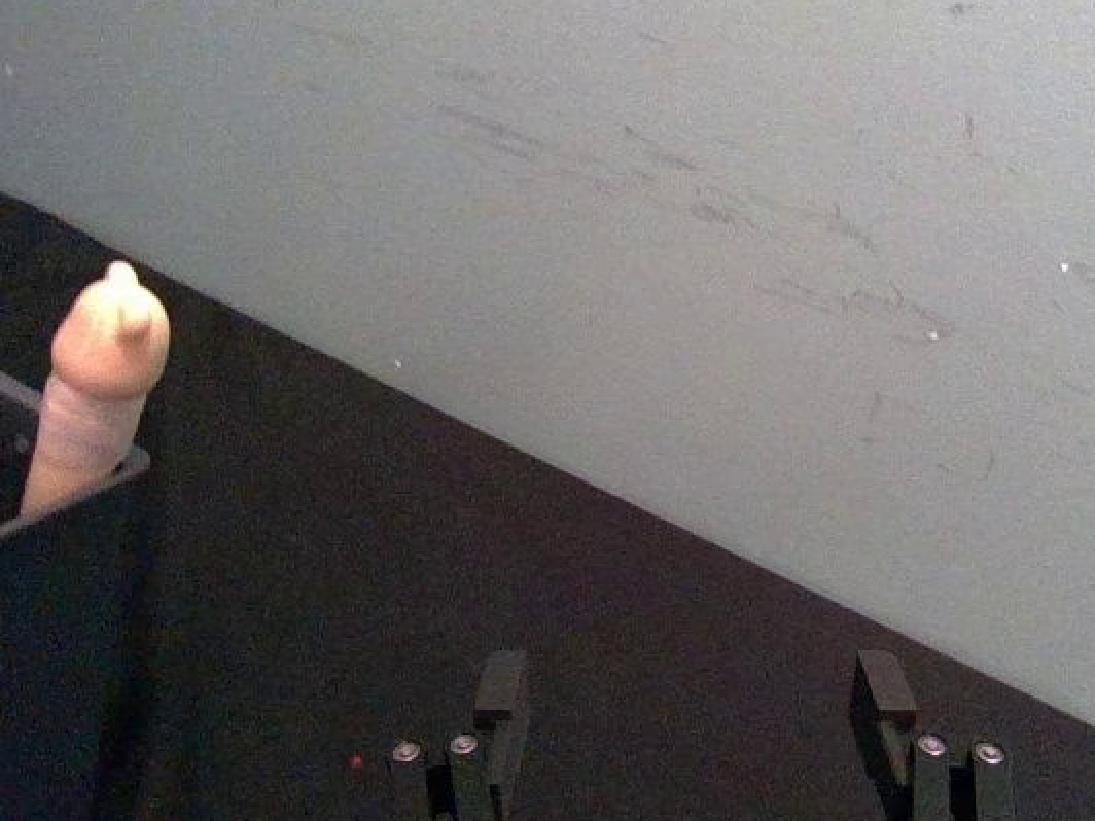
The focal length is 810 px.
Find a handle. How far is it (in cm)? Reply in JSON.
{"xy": [101, 391], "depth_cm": 14.3}
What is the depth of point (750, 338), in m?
0.408
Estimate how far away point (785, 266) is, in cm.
39.1
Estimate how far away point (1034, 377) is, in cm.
37.6
